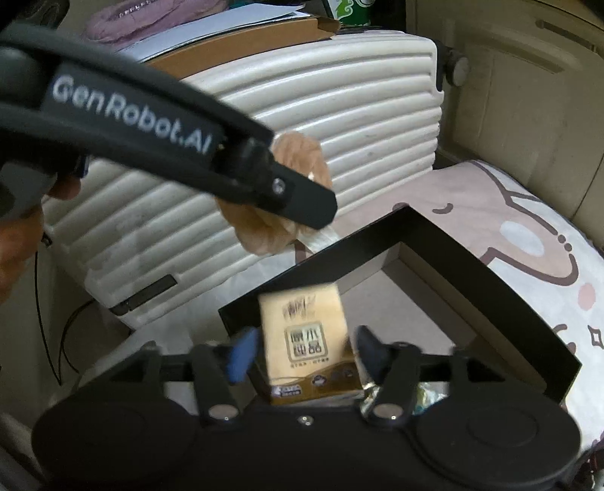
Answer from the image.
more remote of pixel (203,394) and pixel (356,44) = pixel (356,44)
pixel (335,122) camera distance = 25.1 cm
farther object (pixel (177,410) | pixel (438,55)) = pixel (438,55)
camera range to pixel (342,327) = 13.7 cm
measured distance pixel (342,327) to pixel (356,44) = 24.7 cm
